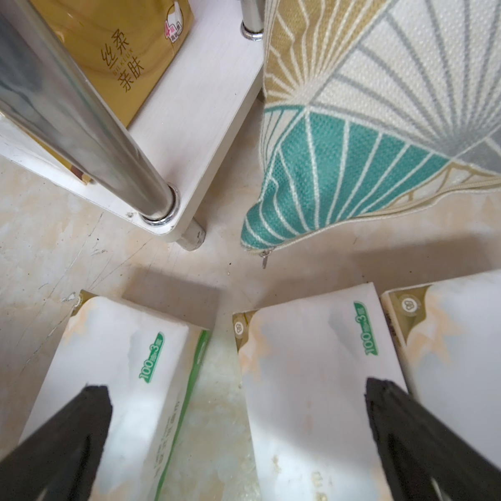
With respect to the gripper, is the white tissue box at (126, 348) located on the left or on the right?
Left.

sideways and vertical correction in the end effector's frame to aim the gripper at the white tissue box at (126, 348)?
3 inches to the left, 2 inches down.

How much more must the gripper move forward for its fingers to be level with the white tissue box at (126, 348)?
3 inches.

